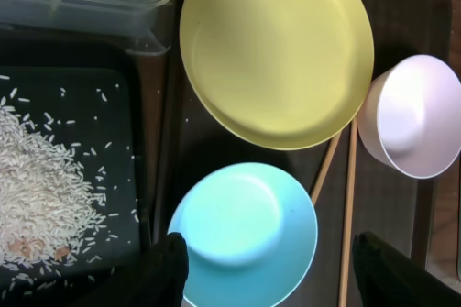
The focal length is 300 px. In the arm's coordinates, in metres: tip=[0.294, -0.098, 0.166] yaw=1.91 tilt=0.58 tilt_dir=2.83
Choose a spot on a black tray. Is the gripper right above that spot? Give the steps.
Black tray: at (47, 65)
Spot straight below the gripper: (198, 186)
Error right in the picture ≈ -0.104 m
Error up in the picture ≈ 0.088 m
Picture right, in the arm's axes = (cos(yaw), sin(yaw)) = (cos(1.91), sin(1.91)) = (-0.333, 0.943)
Picture up, in the arm's axes = (-sin(yaw), cos(yaw)) = (-0.943, -0.333)
Move = error right · picture right + error up · picture up = -0.104 · (-0.333, 0.943) + 0.088 · (-0.943, -0.333) = (-0.048, -0.127) m
Target = tip + move = (0.294, -0.098) + (-0.048, -0.127) = (0.246, -0.225) m
Length of the move = √((-0.048)² + (-0.127)²) = 0.136 m
Lined up (within 0.02 m)? 0.136 ≥ 0.02, so no
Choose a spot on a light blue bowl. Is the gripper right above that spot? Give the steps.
Light blue bowl: at (244, 219)
Spot straight below the gripper: (198, 186)
Error right in the picture ≈ 0.047 m
Error up in the picture ≈ -0.037 m
Picture right, in the arm's axes = (cos(yaw), sin(yaw)) = (cos(1.91), sin(1.91)) = (-0.333, 0.943)
Picture up, in the arm's axes = (-sin(yaw), cos(yaw)) = (-0.943, -0.333)
Move = error right · picture right + error up · picture up = 0.047 · (-0.333, 0.943) + (-0.037) · (-0.943, -0.333) = (0.019, 0.057) m
Target = tip + move = (0.294, -0.098) + (0.019, 0.057) = (0.313, -0.041) m
Length of the move = √(0.019² + 0.057²) = 0.060 m
Lined up (within 0.02 m)? 0.060 ≥ 0.02, so no
